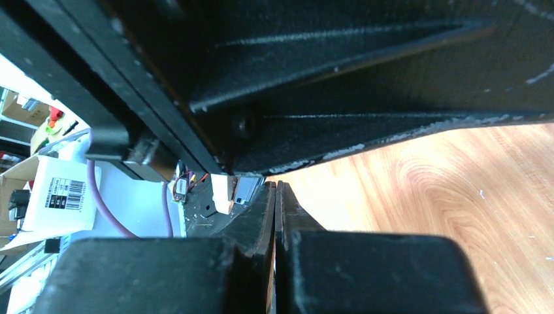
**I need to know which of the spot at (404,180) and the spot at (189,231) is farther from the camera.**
the spot at (189,231)

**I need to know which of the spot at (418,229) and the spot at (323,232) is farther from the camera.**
the spot at (418,229)

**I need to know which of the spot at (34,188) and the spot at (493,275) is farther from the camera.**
the spot at (34,188)

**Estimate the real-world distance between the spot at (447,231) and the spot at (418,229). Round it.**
2 cm

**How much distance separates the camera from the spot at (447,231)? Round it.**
22 cm

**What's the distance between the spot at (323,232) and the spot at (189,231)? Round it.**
37 cm

